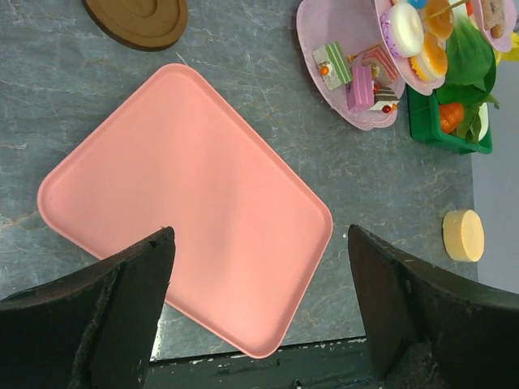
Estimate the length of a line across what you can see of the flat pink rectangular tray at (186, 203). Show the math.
True size ≈ 31.1 cm
Opposite edges: (93, 130), (313, 273)
Size in the image = sqrt((313 - 93)^2 + (273 - 130)^2) = 262 px
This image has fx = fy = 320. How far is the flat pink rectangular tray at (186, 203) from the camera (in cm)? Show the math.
Distance from the camera = focal length * true size / size in the image = 320 * 31.1 / 262 = 38.0 cm
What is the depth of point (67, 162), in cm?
28.0
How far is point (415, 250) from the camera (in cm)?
59.9
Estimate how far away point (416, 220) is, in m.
0.61
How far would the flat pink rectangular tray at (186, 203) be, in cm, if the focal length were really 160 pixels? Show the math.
Distance from the camera = focal length * true size / size in the image = 160 * 31.1 / 262 = 19.0 cm
